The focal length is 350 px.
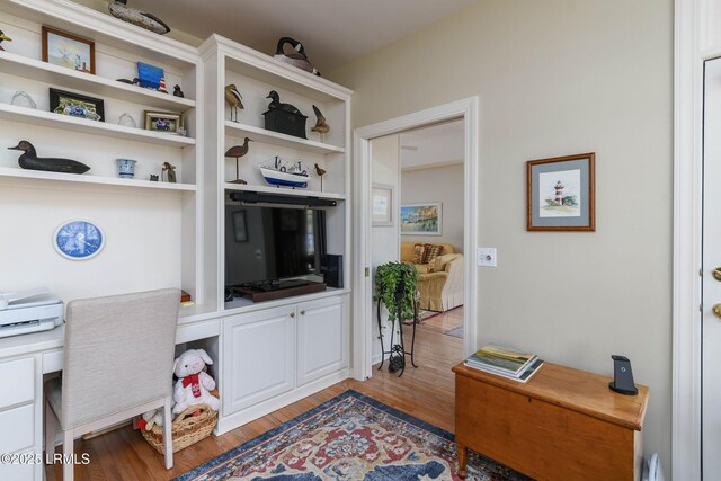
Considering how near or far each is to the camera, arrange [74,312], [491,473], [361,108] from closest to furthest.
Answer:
[74,312] < [491,473] < [361,108]

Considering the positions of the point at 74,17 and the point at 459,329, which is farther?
the point at 459,329

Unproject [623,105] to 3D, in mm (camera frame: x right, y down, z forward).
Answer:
(1298, -667, 1714)

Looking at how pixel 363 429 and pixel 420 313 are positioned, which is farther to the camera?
pixel 420 313

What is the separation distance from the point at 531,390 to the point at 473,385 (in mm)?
279

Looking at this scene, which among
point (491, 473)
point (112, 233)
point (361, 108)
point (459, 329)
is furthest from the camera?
point (459, 329)

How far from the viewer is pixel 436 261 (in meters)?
5.57

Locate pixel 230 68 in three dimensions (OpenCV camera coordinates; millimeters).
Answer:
(-939, -1245, 2508)

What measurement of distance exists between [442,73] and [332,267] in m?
1.73

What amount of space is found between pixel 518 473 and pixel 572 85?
6.90 ft

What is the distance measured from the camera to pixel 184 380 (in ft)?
6.99

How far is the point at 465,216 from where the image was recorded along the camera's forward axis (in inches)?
90.7

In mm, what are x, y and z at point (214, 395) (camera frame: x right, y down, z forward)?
(-920, 980, 2189)

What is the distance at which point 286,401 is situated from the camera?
259 centimetres

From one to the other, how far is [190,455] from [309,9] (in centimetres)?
289

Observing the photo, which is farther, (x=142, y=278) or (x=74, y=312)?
(x=142, y=278)

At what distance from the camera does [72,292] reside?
6.85 feet

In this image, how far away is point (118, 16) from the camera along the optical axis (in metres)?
2.04

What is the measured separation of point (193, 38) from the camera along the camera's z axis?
8.67ft

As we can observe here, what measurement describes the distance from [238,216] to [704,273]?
2.57 m

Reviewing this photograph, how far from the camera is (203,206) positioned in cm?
236

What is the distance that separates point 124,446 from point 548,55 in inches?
132

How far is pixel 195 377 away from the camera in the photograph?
7.12ft
